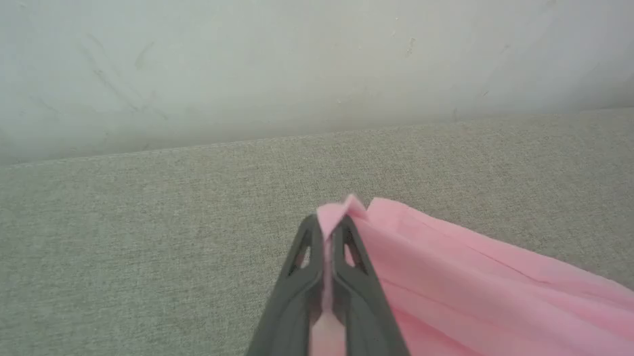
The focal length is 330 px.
### Find the distance between pixel (585, 132) and the camera.
a: 3.4 inches b: 5.0 inches c: 7.4 inches d: 11.0 inches
d

### How much further away from here is pixel (618, 34) than pixel (631, 318)?
a: 8.9 inches b: 3.3 inches c: 5.4 inches d: 14.5 inches
c

### What's the z-distance of pixel (365, 33) from the camera?
a: 23.2 inches b: 10.8 inches
b

### Please identify which of pixel (630, 159) and pixel (509, 245) is nearest the camera.
a: pixel (509, 245) b: pixel (630, 159)
a

